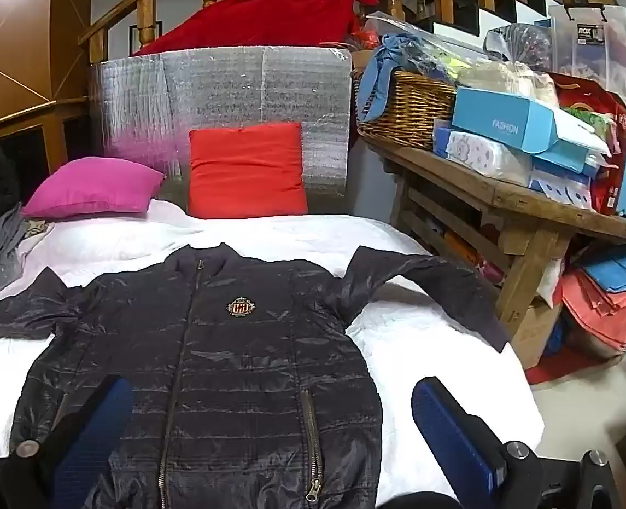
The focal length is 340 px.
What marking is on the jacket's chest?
There is a small gold and red emblem on the chest.
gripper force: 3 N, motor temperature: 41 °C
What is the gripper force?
3 N
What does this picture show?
It shows a dark jacket laid out on a white cover in a cluttered room, with a robot gripper's jaws in the foreground.
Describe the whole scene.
A dark zip-up jacket is spread out on a white-covered surface, with a pink cushion and a red cushion behind it. To the right, a wooden table holds a wicker basket, boxes and other household items. Two blue and black gripper jaws reach in from the bottom of the view.
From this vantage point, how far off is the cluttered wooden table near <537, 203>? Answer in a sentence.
In camera coordinates, the cluttered wooden table near <537, 203> has a depth of 58.1 cm.
